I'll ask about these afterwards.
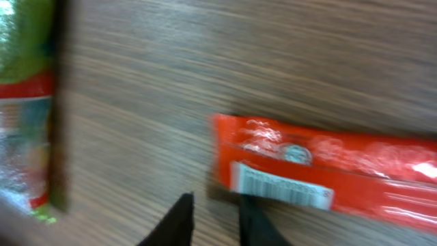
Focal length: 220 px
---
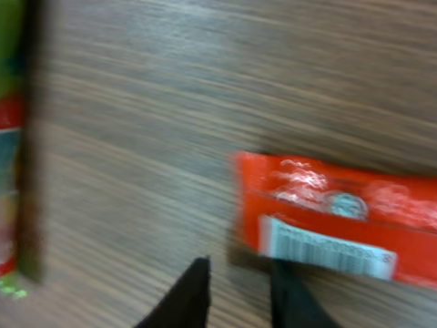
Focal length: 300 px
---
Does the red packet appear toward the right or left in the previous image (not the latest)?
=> Right.
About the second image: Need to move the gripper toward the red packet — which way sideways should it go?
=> Right.
